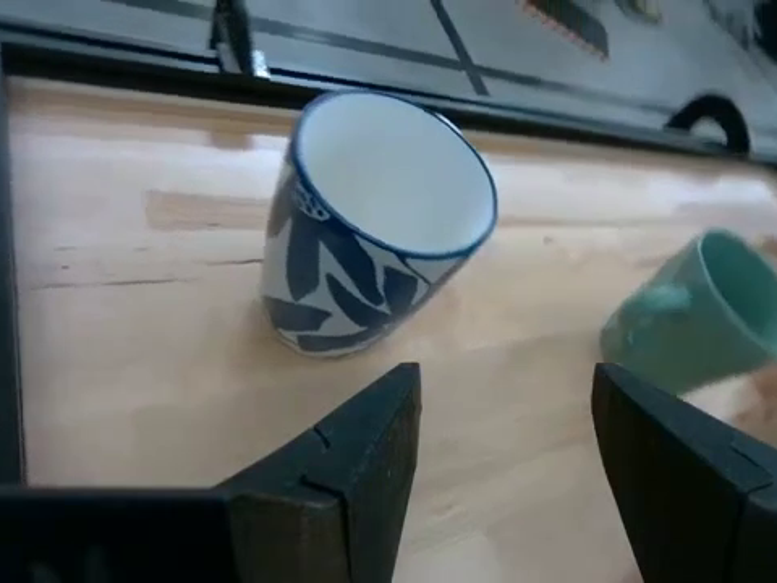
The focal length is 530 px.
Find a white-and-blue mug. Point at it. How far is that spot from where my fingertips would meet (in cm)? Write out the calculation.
Where the fingertips would meet: pixel (514, 387), depth ≈ 11.0 cm
White-and-blue mug: pixel (382, 212), depth ≈ 25.4 cm
Forward = object depth - fingertip depth = 25.4 - 11.0 = 14.4 cm
Right of the fingertips ≈ -5.0 cm
Down from the fingertips ≈ -5.9 cm
Distance = sqrt(forward^2 + right^2 + down^2) = sqrt(14.4^2 + (-5.0)^2 + (-5.9)^2) = 16.3 cm
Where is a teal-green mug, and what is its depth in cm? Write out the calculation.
Location: (706, 324)
Opposite edges: (654, 276), (743, 372)
Span in the image = sqrt((743 - 654)^2 + (372 - 276)^2) = 131 px
True span ≈ 7.7 cm
Depth = focal length * true span / span in the image = 530 * 7.7 / 131 = 31.2 cm
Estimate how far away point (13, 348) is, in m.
0.192
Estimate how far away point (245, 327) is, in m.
0.251
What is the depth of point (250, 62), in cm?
30.8
